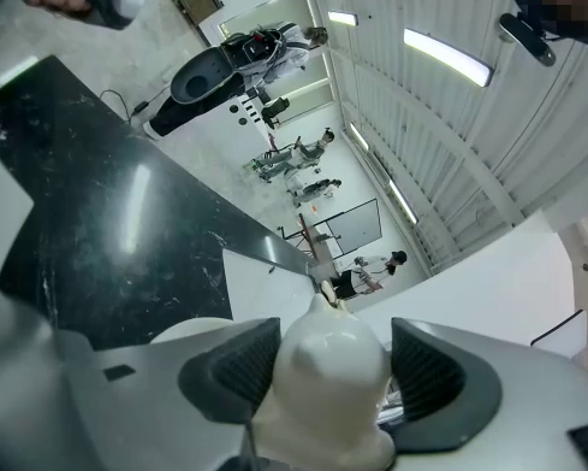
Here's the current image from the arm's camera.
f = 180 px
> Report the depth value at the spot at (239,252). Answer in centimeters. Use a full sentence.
Along the camera's viewing axis, the spot at (239,252) is 30.4 cm out.
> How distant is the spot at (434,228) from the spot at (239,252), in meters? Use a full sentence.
Taking depth into account, the spot at (239,252) and the spot at (434,228) are 3.940 m apart.
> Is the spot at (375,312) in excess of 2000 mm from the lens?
No.
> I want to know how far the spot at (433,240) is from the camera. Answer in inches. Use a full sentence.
Measured from the camera, the spot at (433,240) is 132.1 in away.
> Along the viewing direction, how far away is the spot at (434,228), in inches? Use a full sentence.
The spot at (434,228) lies at roughly 117.1 in from the camera.
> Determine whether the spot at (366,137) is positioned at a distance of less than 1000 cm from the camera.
Yes.
